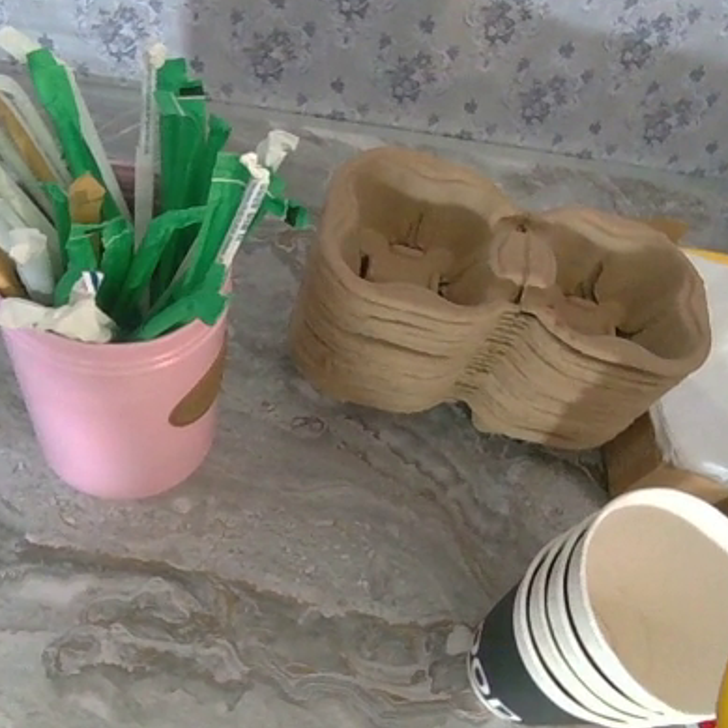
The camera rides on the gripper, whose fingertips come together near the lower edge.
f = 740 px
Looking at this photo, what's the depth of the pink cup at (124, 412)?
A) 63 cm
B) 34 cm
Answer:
B)
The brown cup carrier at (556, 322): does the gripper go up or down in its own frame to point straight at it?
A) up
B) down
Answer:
B)
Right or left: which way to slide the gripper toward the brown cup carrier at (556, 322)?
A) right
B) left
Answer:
A)
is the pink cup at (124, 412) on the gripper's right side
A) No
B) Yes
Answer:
A)
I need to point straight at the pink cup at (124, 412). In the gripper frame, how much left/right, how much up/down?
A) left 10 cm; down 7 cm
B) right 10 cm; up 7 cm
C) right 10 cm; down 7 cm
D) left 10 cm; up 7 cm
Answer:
A)
